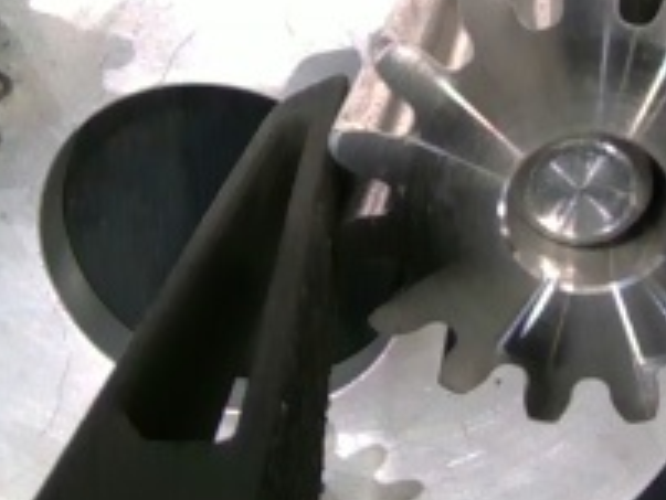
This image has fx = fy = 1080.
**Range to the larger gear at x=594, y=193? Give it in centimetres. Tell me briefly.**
9.7 centimeters.

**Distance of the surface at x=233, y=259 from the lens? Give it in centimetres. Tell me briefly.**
About 9.7 centimeters.

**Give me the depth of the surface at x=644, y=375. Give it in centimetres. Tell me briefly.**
It's about 10.2 centimeters away.

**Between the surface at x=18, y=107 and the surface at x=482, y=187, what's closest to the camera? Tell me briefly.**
That's the surface at x=482, y=187.

